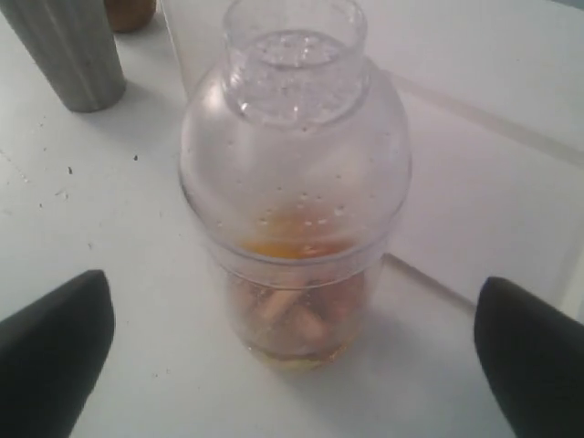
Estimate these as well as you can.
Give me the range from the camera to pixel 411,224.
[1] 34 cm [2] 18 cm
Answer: 1
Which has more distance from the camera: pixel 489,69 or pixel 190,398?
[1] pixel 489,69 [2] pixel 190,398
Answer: 1
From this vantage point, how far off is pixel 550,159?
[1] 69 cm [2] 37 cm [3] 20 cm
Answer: 2
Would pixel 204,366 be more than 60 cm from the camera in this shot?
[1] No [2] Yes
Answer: 1
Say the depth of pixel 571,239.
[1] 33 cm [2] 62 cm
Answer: 1
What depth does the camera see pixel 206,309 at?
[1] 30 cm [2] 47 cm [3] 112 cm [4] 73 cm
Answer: 1
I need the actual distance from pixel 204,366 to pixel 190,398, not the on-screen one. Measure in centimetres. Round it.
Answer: 2 cm.
